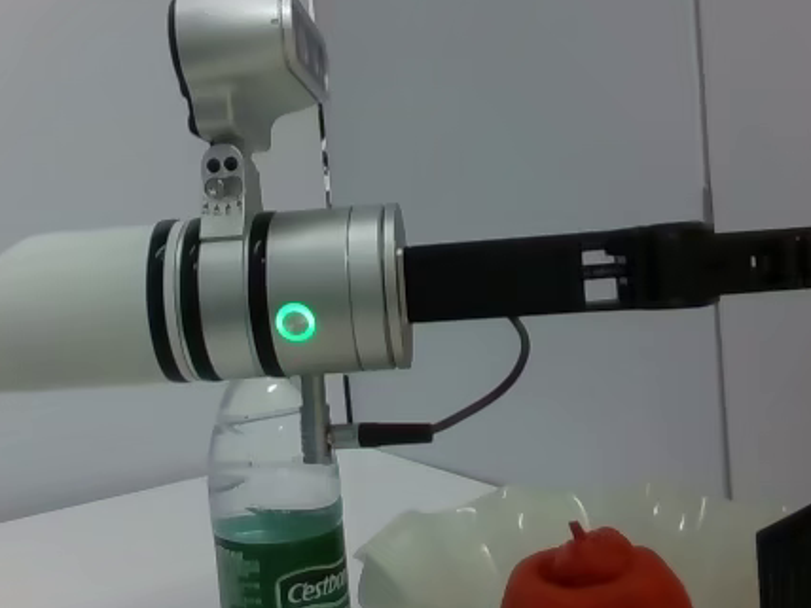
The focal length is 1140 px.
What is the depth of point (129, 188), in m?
0.951
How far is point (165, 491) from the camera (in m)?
0.941
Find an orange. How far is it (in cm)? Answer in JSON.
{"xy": [597, 593], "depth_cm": 48.6}
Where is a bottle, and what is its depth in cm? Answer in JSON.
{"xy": [287, 574], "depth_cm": 50.5}
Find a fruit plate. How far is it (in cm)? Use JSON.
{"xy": [463, 546], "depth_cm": 60.6}
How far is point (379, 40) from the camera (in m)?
0.923
